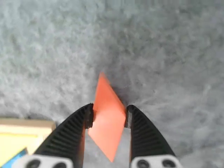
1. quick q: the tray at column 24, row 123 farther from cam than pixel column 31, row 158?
Yes
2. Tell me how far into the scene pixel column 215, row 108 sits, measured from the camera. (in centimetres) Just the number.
12.8
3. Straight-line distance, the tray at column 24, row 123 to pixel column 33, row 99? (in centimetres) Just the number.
2.4
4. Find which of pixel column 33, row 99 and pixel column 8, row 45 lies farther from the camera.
pixel column 33, row 99
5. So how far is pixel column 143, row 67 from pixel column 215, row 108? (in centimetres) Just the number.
6.9
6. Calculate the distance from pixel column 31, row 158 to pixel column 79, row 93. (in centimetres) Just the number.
6.3
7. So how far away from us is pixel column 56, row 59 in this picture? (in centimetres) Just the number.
11.5
